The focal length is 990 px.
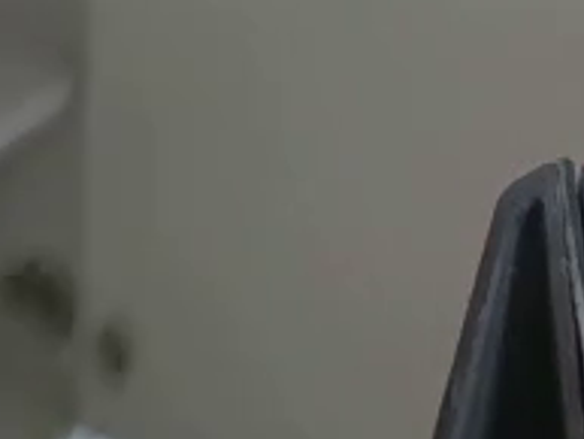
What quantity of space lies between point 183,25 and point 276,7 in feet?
0.169

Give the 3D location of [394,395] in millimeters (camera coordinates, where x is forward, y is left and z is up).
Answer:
(560, -60, -100)

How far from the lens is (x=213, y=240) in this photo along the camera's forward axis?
55.3cm

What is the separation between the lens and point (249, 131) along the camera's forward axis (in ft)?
1.653

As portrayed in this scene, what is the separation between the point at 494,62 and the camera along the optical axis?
42.7cm

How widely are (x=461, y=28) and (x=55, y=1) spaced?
0.677 feet

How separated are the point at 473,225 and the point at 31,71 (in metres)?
0.233

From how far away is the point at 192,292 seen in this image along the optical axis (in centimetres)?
58.3

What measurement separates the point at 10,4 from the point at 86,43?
0.149 feet

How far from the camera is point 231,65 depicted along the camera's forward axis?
488 mm

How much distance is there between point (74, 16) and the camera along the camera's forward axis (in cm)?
51.5

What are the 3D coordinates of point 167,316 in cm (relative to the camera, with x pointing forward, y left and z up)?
(60.3, 6.8, -5.7)

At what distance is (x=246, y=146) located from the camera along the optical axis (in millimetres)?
510

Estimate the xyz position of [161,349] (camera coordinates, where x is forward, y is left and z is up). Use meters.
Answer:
(0.621, 0.074, -0.079)

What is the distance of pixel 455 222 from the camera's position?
48.0 centimetres

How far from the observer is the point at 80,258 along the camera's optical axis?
60.8cm
